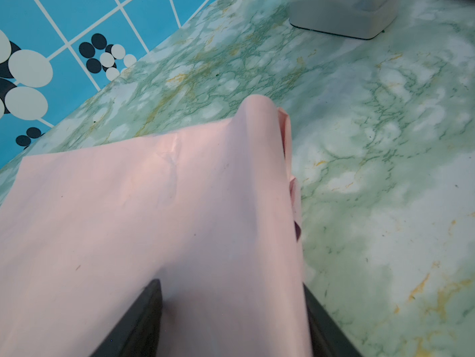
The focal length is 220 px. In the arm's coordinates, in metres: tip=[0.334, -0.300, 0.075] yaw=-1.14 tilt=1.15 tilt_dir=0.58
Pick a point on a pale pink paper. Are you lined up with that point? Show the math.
Pale pink paper: at (178, 206)
Spot straight below the gripper: (223, 292)
Gap right in the picture ≈ -0.021 m
Gap up in the picture ≈ 0.037 m
Picture right, in the arm's axes = (cos(yaw), sin(yaw)) = (cos(-1.14), sin(-1.14)) = (0.418, -0.909)
Picture up, in the arm's axes = (-sin(yaw), cos(yaw)) = (0.909, 0.418)
Move = gap right × picture right + gap up × picture up = -0.021 × (0.418, -0.909) + 0.037 × (0.909, 0.418) = (0.025, 0.035) m
Target = tip + move = (0.334, -0.300) + (0.025, 0.035) = (0.359, -0.265) m
Distance to move = √(0.025² + 0.035²) = 0.043 m
Lined up (within 0.02 m)? 0.043 ≥ 0.02, so no
